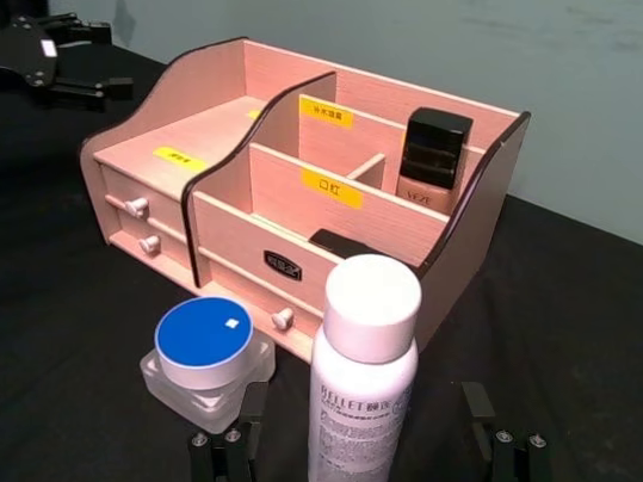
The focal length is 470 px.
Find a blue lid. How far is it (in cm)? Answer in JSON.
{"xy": [201, 332], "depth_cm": 26.3}
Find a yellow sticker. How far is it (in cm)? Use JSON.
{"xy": [328, 185], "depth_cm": 31.6}
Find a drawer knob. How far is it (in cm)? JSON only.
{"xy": [137, 206], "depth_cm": 34.7}
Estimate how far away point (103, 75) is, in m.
0.73
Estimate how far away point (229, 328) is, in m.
0.27
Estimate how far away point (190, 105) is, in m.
0.42
